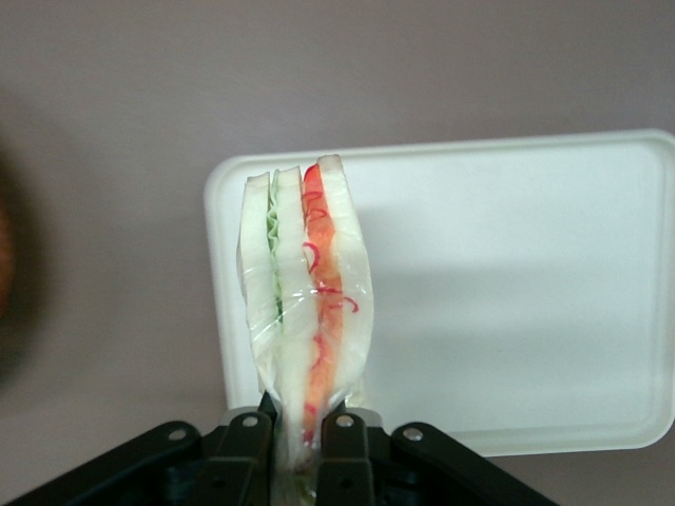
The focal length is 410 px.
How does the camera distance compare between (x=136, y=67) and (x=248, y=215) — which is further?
(x=136, y=67)

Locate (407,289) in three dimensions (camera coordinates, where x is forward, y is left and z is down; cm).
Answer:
(34.1, -5.6, 2.6)

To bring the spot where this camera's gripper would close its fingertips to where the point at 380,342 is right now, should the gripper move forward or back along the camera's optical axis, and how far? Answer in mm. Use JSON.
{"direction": "forward", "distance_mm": 184}

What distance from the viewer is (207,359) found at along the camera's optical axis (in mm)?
354

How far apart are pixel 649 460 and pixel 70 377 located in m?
0.516

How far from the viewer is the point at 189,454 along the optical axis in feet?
0.347

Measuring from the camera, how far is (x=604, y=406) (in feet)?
1.160

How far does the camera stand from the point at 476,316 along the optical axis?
34.3 centimetres

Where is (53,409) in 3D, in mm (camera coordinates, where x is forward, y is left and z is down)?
(362, 256, 134)

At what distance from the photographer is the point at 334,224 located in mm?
157

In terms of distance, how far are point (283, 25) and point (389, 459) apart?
0.317 metres

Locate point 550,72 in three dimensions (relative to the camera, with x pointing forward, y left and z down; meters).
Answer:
(0.317, -0.163, -0.145)

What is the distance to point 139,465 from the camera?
0.097 m

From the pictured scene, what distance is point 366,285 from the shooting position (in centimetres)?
14.6

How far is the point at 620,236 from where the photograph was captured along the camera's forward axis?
0.332m

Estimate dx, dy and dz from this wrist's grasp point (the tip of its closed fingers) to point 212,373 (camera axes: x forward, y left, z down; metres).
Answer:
(0.193, 0.100, 0.048)

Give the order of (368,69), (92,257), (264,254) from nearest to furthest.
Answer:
1. (264,254)
2. (368,69)
3. (92,257)

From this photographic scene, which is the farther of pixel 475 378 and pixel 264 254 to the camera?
pixel 475 378

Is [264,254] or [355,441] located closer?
[355,441]

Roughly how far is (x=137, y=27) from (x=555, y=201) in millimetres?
357

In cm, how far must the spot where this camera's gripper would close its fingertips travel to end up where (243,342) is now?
19.8

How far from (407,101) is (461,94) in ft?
0.139

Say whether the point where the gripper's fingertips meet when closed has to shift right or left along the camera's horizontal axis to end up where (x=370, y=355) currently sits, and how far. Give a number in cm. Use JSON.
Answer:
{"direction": "right", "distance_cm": 3.8}

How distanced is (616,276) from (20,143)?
1.636 ft

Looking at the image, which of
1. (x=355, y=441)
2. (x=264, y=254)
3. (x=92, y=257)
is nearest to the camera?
(x=355, y=441)

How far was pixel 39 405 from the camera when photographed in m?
0.361
